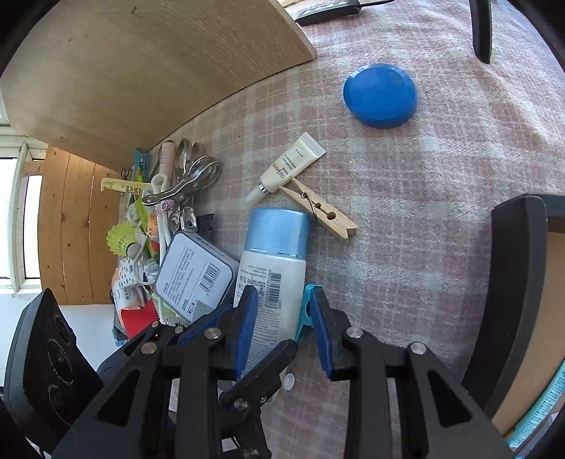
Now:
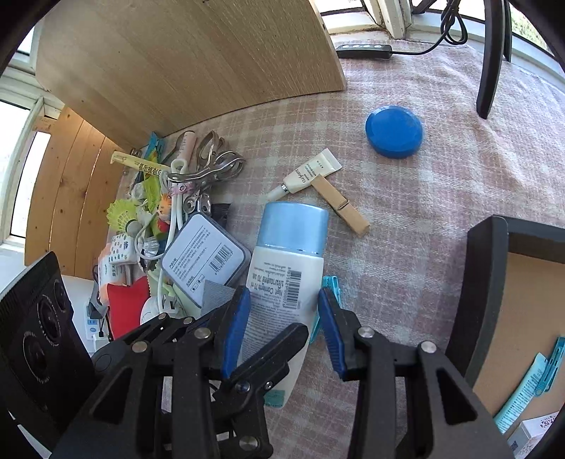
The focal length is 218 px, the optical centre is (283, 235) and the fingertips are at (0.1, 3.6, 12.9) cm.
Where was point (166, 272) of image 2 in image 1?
[161, 297]
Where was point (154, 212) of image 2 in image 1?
[146, 234]
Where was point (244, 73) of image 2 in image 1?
[201, 69]
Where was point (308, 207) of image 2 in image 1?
[287, 212]
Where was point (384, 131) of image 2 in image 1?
[366, 98]
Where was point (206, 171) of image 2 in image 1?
[181, 184]
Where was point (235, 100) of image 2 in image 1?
[203, 100]
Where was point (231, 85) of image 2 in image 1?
[194, 86]
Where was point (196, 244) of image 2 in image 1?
[183, 265]
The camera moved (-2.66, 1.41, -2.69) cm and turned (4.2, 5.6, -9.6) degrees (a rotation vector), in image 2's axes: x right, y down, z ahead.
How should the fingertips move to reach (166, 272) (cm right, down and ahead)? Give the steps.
Same point in image 1: (161, 297)
Lens distortion: too large to triangulate
Depth by eye ≈ 18.5 cm
Right of the camera ≈ -11.2 cm
Down from the camera ≈ 3.6 cm
From the fingertips = (right, down, depth) - fingertips = (-11.2, 3.6, 18.5) - (0.1, 3.6, 12.9) = (-11.3, 0.0, 5.6) cm
Is that point where the fingertips would close? no
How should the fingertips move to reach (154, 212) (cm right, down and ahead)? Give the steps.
Same point in image 1: (146, 234)
Lens distortion: too large to triangulate
Depth by eye ≈ 25.6 cm
Right of the camera ≈ -17.4 cm
Down from the camera ≈ -3.1 cm
From the fingertips = (right, down, depth) - fingertips = (-17.4, -3.1, 25.6) - (0.1, 3.6, 12.9) = (-17.5, -6.7, 12.7) cm
Is that point where the fingertips would close? no
